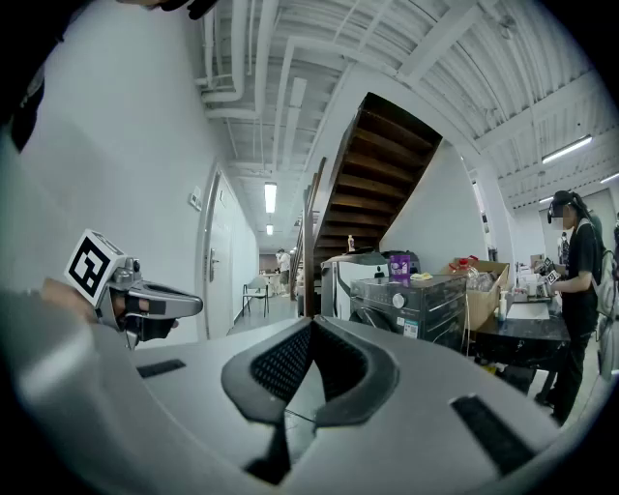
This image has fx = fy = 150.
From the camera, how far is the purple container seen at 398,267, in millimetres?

1043

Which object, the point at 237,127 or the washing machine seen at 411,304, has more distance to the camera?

point at 237,127

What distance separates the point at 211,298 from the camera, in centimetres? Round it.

133

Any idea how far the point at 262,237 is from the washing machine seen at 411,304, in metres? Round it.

4.50

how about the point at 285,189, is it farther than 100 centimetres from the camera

Yes.

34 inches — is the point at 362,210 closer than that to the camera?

No.

